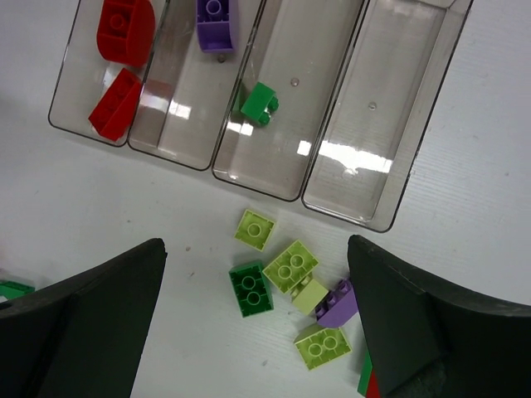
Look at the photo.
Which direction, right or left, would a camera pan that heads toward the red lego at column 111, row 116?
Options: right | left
left
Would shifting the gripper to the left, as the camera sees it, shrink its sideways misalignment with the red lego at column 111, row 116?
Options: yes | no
yes
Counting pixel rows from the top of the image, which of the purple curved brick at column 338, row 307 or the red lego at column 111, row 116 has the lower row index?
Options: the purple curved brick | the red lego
the red lego
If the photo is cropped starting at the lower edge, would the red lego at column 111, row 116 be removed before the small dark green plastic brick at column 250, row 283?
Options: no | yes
no
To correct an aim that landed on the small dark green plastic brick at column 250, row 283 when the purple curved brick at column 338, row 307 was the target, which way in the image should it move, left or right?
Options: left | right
right
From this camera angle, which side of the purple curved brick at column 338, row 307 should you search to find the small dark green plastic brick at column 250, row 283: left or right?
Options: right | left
left
